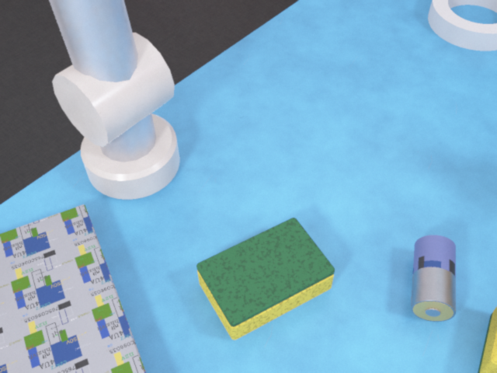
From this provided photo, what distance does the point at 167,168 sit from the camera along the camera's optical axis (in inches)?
20.69

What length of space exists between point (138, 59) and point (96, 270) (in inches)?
6.80

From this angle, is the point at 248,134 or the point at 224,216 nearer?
the point at 224,216

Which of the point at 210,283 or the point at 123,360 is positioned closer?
the point at 123,360

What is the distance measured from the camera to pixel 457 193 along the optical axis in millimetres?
532

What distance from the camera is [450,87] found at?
0.626 metres

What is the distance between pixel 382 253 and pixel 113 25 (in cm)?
28.7

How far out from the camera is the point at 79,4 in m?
0.398

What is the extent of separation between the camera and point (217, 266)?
1.481 feet

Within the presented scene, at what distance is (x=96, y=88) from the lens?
0.442 metres

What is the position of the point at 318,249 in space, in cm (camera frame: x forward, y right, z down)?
(46.1, 5.6, 5.0)

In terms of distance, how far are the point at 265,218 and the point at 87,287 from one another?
0.166 meters

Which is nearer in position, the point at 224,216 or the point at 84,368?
the point at 84,368

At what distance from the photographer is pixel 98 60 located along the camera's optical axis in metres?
0.432

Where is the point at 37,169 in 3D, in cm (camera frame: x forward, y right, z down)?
(157.9, -58.3, -4.6)

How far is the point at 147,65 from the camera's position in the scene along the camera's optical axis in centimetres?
46.5

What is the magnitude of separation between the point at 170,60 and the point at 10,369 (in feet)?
5.145
